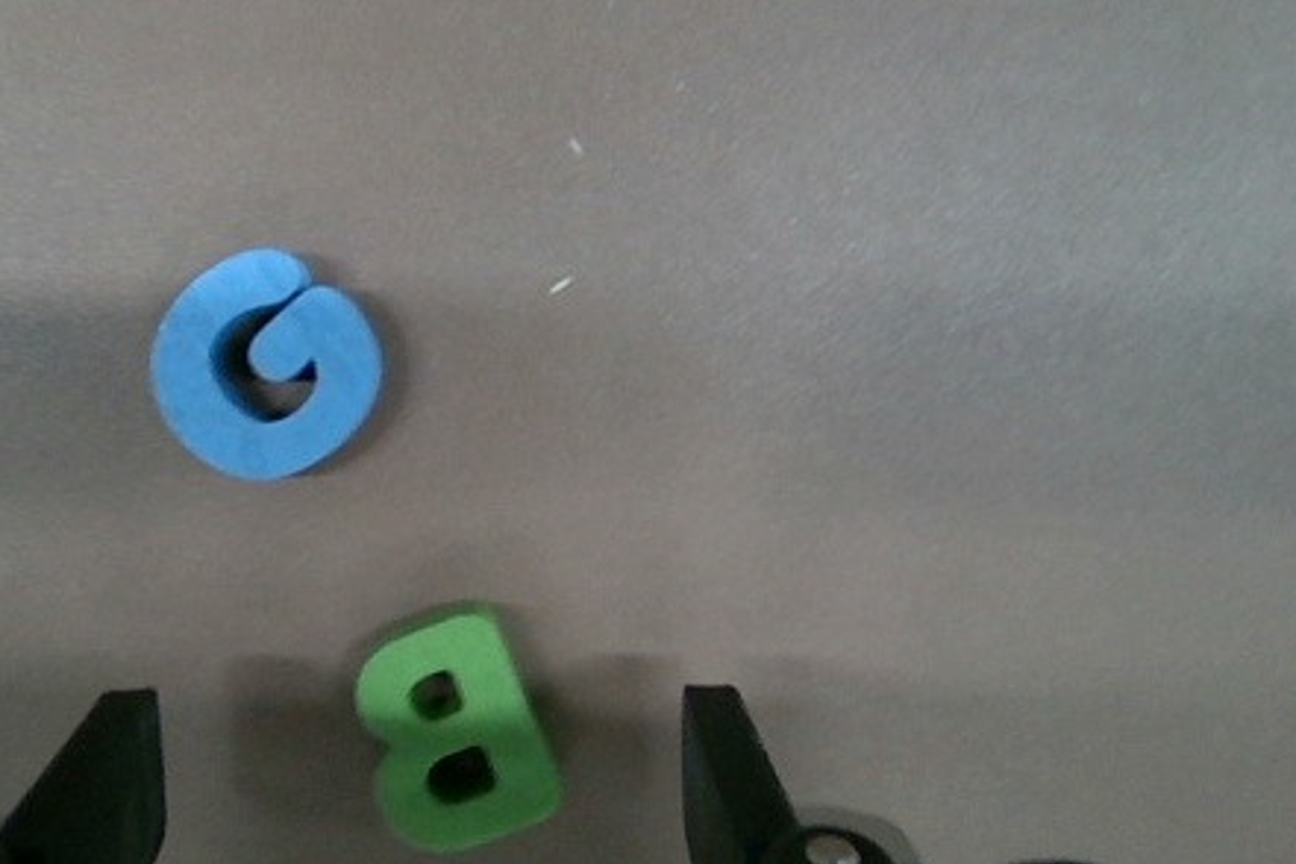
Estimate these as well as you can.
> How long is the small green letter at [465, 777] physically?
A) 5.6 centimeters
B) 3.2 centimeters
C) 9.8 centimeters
B)
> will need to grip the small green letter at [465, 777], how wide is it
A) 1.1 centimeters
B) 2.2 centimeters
B)
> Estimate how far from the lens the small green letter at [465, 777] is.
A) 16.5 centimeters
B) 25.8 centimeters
A)
